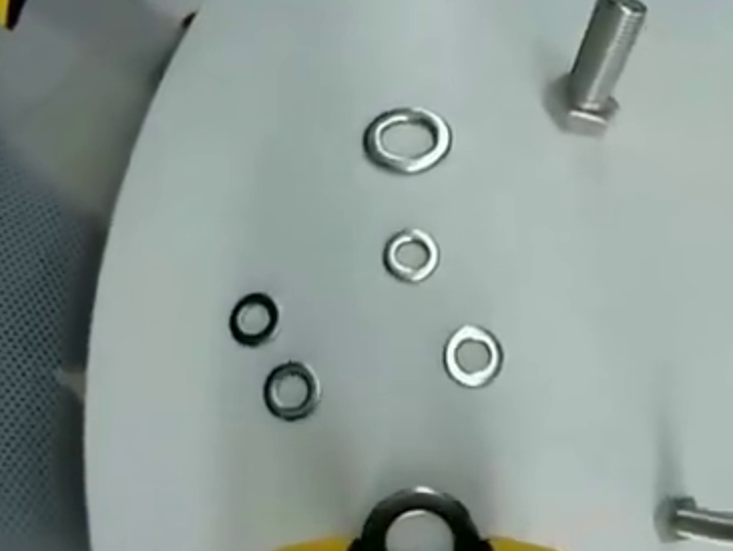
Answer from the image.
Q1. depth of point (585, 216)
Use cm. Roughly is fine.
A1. It's roughly 14 centimetres from the lens.

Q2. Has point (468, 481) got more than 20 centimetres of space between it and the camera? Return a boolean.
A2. false

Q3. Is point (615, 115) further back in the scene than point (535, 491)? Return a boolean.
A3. true

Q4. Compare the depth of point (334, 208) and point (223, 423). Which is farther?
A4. My answer is point (334, 208).

